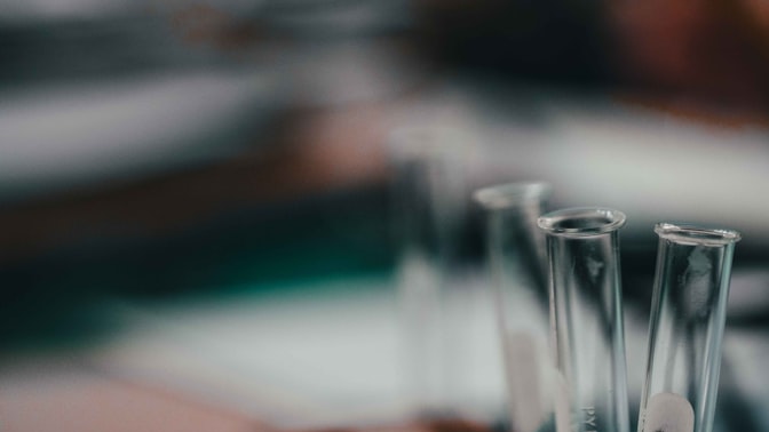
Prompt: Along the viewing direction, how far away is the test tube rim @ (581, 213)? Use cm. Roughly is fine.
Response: approx. 47 cm

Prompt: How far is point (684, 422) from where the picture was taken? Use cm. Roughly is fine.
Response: approx. 45 cm

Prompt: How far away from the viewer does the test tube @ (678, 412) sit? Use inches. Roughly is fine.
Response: approx. 18 in

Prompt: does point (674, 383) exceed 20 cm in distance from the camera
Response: yes

